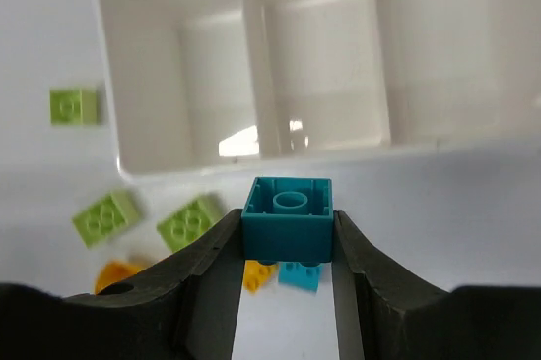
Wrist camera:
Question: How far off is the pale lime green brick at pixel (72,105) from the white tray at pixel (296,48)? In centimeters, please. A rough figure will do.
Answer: Around 20 cm.

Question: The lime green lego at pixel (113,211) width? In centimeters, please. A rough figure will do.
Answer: I'd estimate 3 cm.

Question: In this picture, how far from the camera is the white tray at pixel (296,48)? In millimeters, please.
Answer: Approximately 317 mm.

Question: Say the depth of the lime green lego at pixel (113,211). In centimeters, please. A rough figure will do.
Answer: Roughly 33 cm from the viewpoint.

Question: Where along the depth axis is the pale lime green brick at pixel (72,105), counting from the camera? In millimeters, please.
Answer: About 334 mm from the camera.

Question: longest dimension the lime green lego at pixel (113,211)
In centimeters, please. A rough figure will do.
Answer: It's about 5 cm long.

